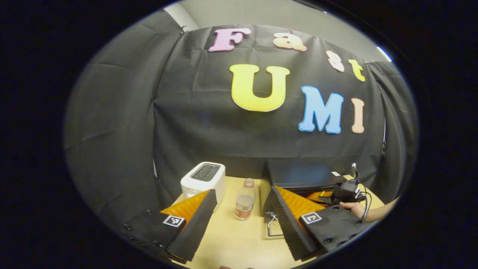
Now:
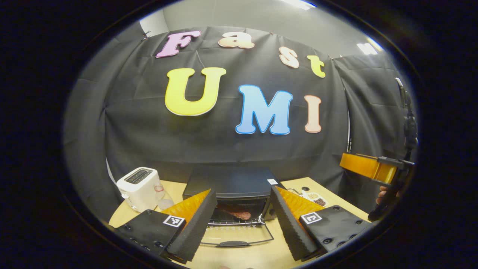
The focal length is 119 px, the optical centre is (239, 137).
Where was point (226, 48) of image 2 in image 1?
[282, 49]
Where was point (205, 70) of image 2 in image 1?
[269, 68]
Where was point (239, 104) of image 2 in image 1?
[301, 103]
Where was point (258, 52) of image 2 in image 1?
[310, 55]
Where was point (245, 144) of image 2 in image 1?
[305, 141]
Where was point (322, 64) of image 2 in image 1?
[360, 68]
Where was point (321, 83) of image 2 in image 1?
[362, 87]
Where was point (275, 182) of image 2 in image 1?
[338, 174]
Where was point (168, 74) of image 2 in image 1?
[230, 68]
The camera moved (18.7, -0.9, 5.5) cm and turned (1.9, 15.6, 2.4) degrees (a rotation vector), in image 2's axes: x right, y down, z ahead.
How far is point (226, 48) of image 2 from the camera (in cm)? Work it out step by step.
Same point in image 1: (282, 49)
Lens distortion: too large to triangulate
Depth by eye: about 57.3 cm
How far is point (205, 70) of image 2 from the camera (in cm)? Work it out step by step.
Same point in image 1: (269, 68)
Lens distortion: too large to triangulate
Depth by eye: about 56.7 cm
